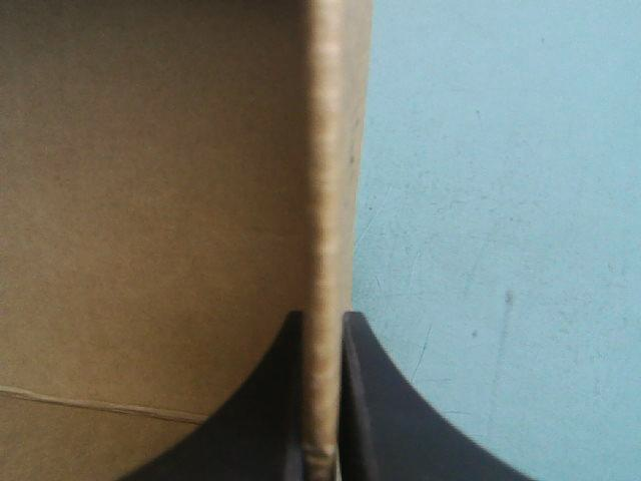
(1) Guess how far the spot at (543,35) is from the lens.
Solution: 16.1 inches
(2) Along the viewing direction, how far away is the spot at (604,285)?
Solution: 14.5 inches
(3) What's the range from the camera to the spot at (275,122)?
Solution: 6.5 inches
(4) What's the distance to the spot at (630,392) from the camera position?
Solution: 13.9 inches
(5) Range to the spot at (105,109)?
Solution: 6.6 inches
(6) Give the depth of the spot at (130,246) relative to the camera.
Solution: 7.1 inches
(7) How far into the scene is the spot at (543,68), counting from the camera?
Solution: 15.9 inches
